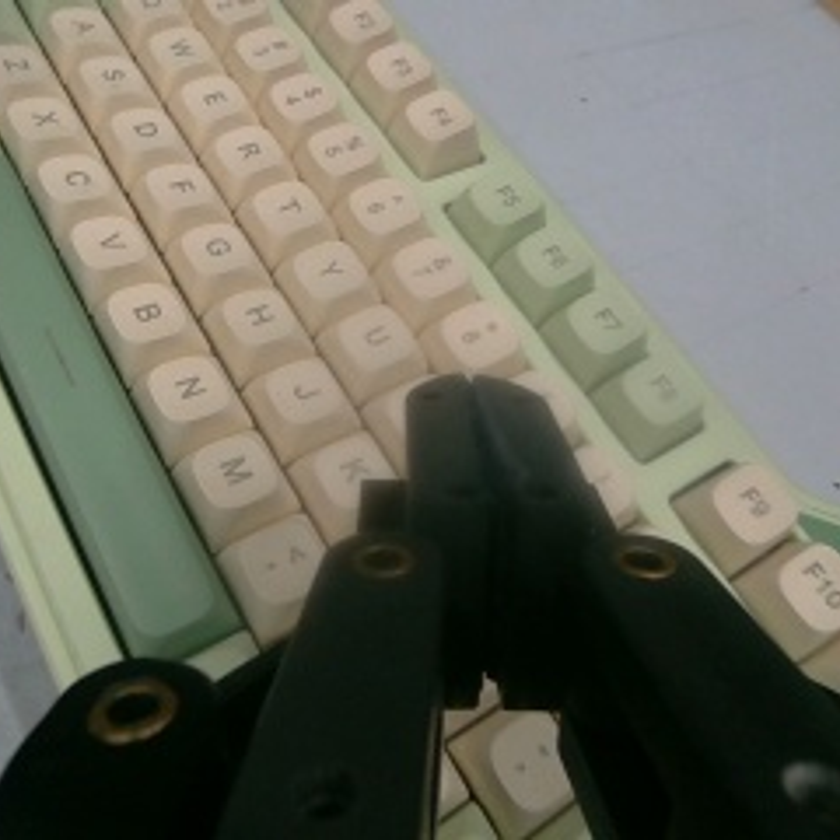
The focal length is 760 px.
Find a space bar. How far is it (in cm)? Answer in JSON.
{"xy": [145, 551], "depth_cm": 12.5}
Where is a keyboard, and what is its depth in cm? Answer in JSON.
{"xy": [222, 232], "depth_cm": 16.0}
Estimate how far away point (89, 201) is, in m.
0.157
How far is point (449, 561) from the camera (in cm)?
8.1
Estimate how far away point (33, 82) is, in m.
0.171
